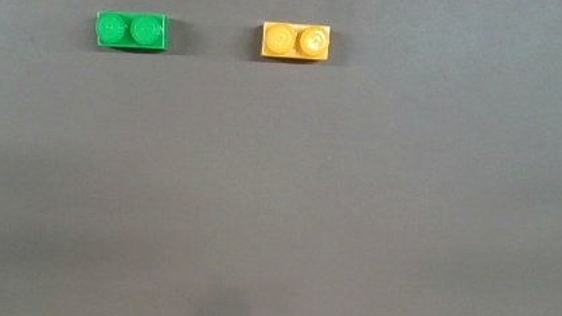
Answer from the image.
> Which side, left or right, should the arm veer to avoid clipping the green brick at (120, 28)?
Right.
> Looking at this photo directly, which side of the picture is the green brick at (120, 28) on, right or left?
Left.
